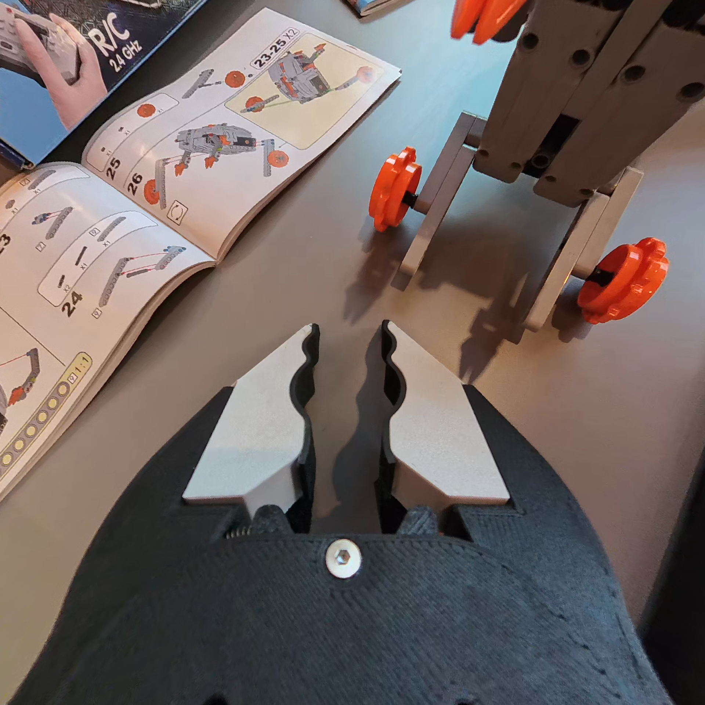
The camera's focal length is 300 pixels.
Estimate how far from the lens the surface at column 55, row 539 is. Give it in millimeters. 134 millimeters
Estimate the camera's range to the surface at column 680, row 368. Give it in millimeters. 143 millimeters
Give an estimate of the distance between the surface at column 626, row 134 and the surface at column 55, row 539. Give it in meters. 0.275 meters
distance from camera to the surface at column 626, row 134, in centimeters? 9.6 centimeters
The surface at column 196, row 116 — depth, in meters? 0.193 meters
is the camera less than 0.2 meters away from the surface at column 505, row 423 Yes
